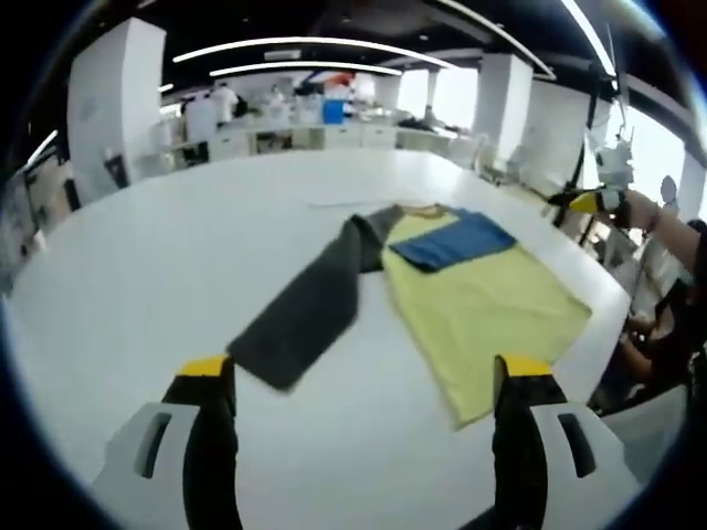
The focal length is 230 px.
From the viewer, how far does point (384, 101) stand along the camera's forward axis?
5.136 meters

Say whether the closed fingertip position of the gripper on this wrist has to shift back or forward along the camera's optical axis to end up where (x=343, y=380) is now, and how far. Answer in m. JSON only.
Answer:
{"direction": "forward", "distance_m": 0.084}

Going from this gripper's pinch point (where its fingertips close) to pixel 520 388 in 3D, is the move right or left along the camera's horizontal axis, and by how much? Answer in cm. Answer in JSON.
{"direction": "right", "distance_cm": 6.5}

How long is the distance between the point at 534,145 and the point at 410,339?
5.007m

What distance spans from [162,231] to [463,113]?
5.593 metres

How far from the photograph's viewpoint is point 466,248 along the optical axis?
1.313 feet

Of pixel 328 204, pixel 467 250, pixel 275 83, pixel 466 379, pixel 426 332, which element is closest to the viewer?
pixel 466 379

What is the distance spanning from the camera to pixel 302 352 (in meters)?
0.228

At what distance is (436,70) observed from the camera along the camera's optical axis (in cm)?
423.0

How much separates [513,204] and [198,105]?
2.374 metres

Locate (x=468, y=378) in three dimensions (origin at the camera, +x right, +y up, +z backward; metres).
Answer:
(0.114, -0.125, -0.211)

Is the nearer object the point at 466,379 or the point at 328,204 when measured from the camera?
the point at 466,379

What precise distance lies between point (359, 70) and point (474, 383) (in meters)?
6.950

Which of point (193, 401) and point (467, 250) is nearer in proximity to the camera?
point (193, 401)

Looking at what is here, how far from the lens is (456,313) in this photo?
28.4cm

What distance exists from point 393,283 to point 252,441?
25.6cm

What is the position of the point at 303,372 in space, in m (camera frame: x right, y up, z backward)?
(-0.059, -0.110, -0.210)

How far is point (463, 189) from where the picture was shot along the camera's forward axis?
70.8 cm

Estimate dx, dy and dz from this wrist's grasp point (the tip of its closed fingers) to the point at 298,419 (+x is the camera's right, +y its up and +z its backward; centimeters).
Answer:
(-5.4, -9.1, -4.7)

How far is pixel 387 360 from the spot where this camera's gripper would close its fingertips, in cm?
12.1

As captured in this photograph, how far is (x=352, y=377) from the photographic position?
8.34 inches

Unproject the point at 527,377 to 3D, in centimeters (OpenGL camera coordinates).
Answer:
(7.0, -4.9, -7.3)

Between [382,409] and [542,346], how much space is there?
238 millimetres

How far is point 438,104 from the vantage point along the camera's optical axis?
4668 millimetres

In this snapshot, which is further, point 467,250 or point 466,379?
point 467,250

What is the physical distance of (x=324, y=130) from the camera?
2.002 meters

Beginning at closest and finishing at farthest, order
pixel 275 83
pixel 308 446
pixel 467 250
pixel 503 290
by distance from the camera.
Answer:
pixel 308 446
pixel 503 290
pixel 467 250
pixel 275 83
